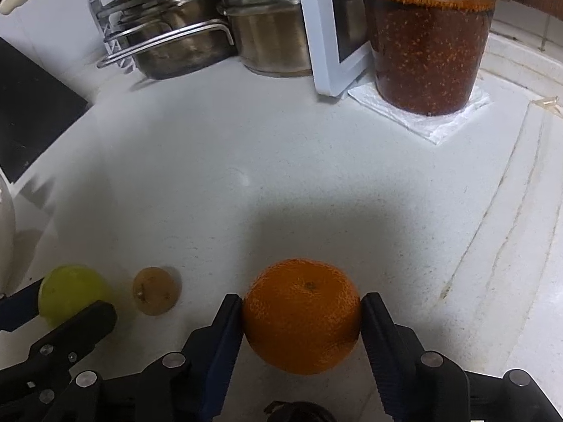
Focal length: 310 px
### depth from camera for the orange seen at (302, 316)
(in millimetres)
100 millimetres.

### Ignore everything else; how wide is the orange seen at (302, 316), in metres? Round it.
0.04 metres.

